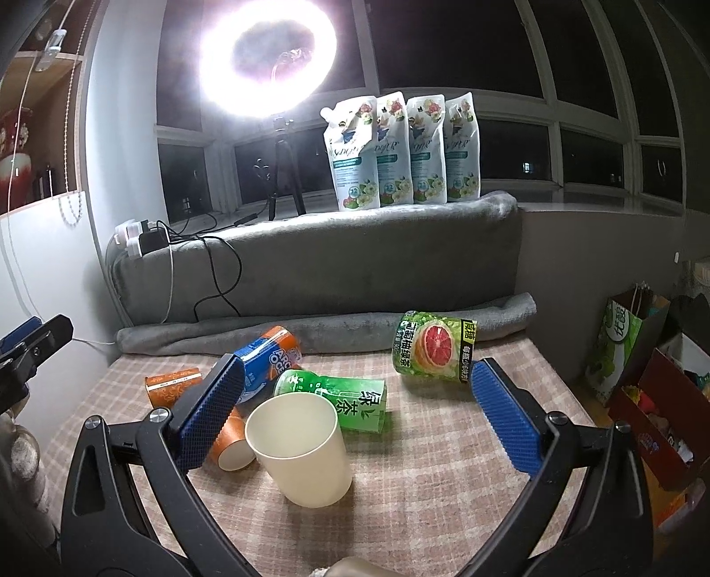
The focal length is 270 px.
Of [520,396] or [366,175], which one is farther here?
[366,175]

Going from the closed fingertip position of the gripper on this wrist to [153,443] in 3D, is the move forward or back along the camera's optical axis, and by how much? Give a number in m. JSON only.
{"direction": "back", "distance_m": 0.081}

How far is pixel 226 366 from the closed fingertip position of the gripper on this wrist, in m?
0.063

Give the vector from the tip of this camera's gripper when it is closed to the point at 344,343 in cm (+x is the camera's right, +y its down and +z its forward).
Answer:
(-1.9, 5.8, 27.1)

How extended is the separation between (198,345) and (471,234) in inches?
19.50

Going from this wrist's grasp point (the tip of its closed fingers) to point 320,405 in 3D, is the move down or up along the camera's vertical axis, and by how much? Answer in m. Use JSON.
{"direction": "down", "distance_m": 0.062}

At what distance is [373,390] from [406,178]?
0.377 m

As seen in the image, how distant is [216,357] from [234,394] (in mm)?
390

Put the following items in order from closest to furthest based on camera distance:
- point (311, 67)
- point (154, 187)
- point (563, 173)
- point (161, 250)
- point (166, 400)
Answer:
point (166, 400) < point (311, 67) < point (161, 250) < point (154, 187) < point (563, 173)

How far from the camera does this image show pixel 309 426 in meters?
0.210

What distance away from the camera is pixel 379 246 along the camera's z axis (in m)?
0.396

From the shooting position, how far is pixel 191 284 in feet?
1.420

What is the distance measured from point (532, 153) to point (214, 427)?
56.17 inches

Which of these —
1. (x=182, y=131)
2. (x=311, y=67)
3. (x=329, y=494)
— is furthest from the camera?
(x=182, y=131)

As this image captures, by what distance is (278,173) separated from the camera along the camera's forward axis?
1.462 ft

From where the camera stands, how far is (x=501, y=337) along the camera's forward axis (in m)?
0.371

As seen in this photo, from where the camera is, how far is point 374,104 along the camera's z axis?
0.415 m

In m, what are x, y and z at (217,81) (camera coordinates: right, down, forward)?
(-0.265, -0.377, 0.368)

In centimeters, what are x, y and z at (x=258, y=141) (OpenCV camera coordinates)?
(-43.4, -61.1, 104.1)

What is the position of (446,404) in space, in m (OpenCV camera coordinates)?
(0.105, 0.144, 0.284)

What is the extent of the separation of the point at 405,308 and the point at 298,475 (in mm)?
315

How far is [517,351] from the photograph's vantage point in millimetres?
335

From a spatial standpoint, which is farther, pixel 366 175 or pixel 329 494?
pixel 366 175

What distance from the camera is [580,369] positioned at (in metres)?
0.493

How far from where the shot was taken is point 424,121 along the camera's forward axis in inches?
17.53

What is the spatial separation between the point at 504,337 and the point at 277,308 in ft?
1.203

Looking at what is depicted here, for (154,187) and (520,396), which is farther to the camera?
(154,187)
